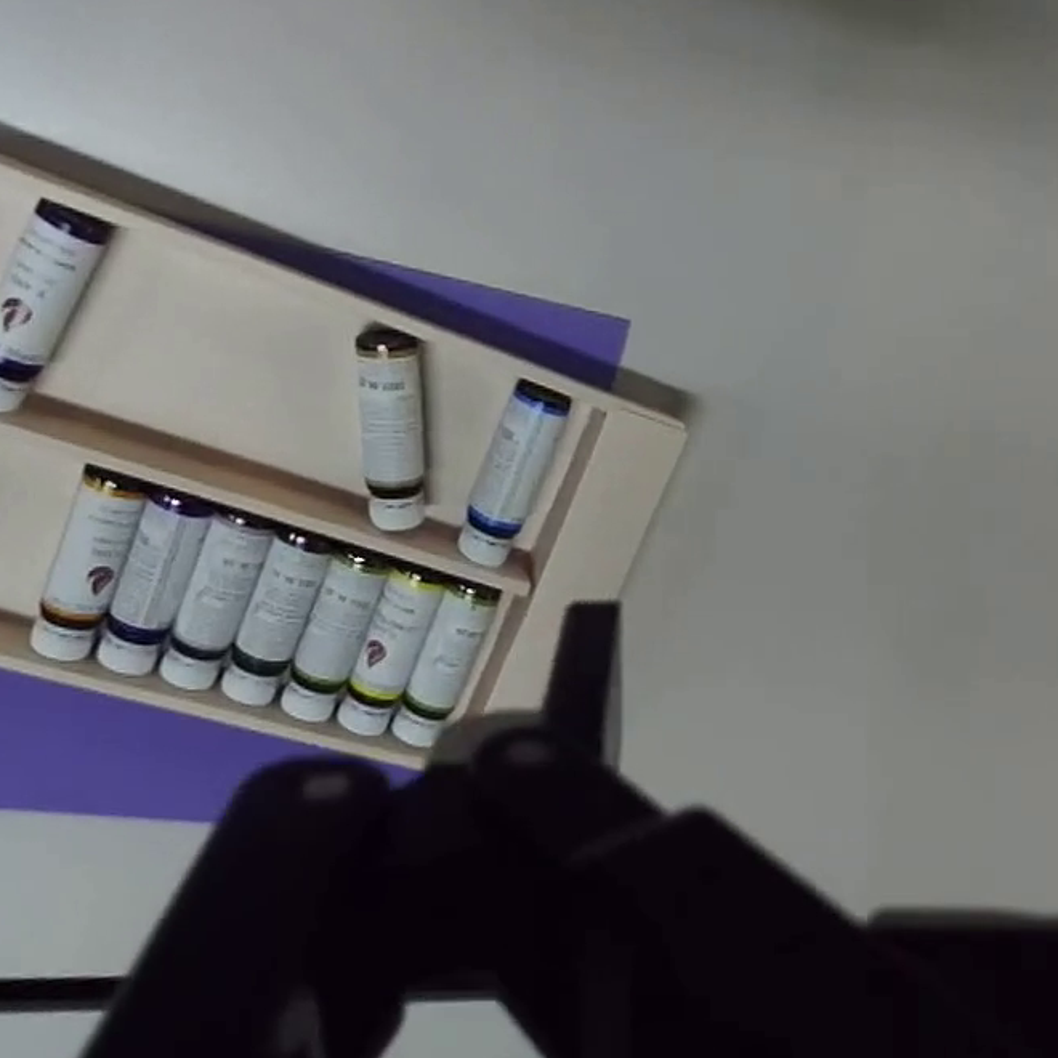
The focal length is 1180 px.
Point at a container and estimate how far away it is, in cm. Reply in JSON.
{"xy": [534, 414], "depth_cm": 47.3}
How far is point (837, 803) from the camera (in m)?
0.628
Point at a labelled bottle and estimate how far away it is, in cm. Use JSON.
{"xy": [64, 238], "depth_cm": 40.5}
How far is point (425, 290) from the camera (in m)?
0.472
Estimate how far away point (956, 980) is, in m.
0.085
